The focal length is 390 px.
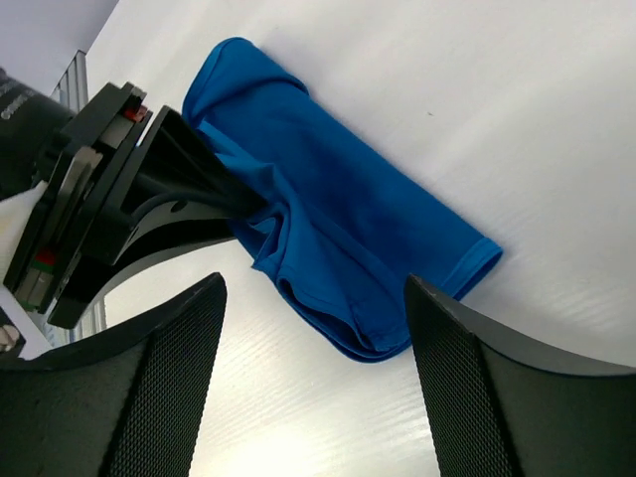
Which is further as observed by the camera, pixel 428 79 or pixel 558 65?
pixel 428 79

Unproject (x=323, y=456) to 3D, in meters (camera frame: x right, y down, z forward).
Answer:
(0.002, 0.117, 0.206)

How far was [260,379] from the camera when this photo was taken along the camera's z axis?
245mm

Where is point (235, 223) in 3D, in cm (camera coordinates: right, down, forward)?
(-5.1, -0.9, 23.7)

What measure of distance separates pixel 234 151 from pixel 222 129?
0.03 m

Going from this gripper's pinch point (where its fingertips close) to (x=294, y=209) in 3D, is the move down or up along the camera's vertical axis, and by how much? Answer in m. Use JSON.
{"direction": "up", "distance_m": 0.034}

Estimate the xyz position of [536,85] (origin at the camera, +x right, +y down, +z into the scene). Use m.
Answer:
(0.100, -0.070, 0.177)

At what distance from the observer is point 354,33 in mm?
255

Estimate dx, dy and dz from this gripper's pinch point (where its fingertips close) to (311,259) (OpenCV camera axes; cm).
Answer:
(-0.1, -0.7, 4.0)

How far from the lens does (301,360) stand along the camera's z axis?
0.23 metres

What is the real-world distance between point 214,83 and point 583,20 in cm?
23.1

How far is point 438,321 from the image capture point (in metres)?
0.11

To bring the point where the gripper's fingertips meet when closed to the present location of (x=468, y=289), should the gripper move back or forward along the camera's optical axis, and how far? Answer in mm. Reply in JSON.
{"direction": "forward", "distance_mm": 27}

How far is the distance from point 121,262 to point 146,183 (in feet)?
0.13

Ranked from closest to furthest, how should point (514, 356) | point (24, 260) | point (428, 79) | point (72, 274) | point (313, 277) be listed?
1. point (514, 356)
2. point (24, 260)
3. point (72, 274)
4. point (313, 277)
5. point (428, 79)

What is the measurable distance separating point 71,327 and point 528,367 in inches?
6.45

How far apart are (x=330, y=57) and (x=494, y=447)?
0.25m

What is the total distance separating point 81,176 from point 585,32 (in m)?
0.21

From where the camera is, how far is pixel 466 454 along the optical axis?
0.301 ft

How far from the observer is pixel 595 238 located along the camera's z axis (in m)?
0.15

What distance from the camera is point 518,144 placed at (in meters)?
0.18

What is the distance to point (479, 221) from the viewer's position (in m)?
0.18

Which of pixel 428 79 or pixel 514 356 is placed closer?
pixel 514 356

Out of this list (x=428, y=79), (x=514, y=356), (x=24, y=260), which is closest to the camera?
(x=514, y=356)

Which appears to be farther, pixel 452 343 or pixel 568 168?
pixel 568 168

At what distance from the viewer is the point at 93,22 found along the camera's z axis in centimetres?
59.2

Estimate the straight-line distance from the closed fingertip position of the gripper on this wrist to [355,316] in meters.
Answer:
0.06
